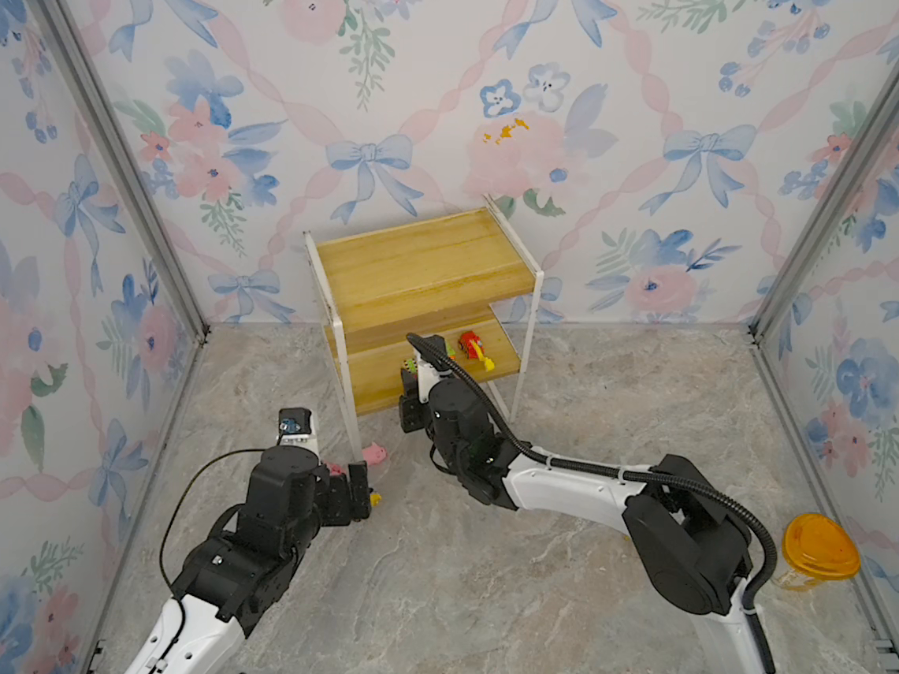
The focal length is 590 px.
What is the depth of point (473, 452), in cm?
73.4
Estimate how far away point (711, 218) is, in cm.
107.2
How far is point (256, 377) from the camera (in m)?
1.16
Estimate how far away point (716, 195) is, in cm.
104.3
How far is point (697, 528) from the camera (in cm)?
57.1
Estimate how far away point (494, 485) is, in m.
0.71
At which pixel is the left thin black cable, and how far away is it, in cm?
(216, 459), 61.5 cm
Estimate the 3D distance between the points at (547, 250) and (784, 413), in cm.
54.9
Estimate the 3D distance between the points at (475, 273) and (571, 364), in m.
0.41
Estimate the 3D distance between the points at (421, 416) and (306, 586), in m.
0.32
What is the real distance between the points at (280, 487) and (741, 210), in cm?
94.4
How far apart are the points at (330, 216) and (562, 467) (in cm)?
67.2
